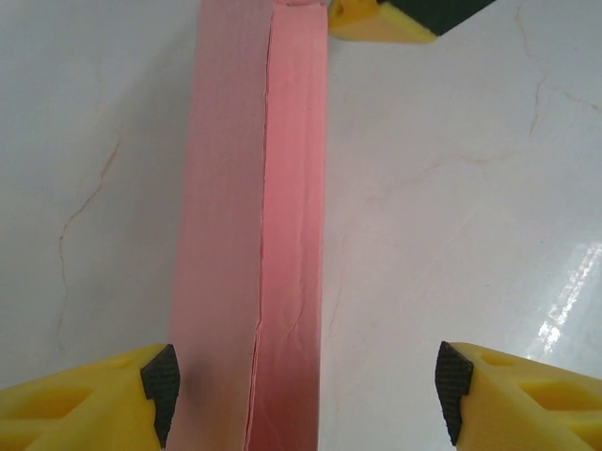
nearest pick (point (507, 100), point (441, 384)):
point (441, 384)
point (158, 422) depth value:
8.3 cm
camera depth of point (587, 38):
23.6 cm
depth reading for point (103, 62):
24.5 cm
